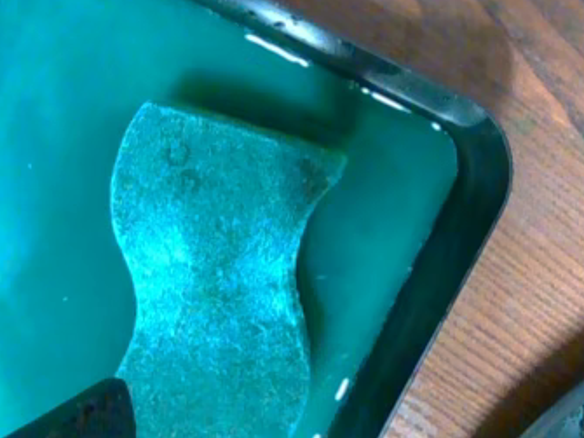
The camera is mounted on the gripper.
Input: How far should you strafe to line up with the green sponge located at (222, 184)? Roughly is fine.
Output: 42 mm to the left
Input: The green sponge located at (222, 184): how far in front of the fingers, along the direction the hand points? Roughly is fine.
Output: 91 mm
